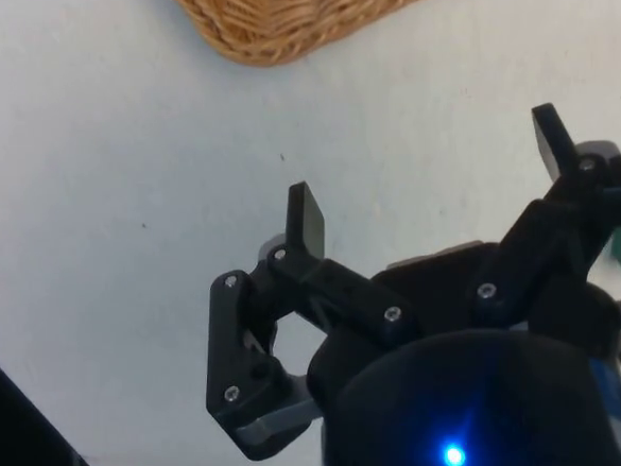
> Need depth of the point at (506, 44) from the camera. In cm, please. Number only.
39.7
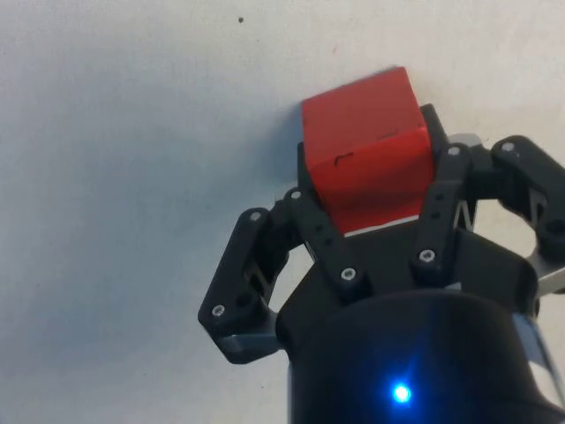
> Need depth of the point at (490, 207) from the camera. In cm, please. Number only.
31.2
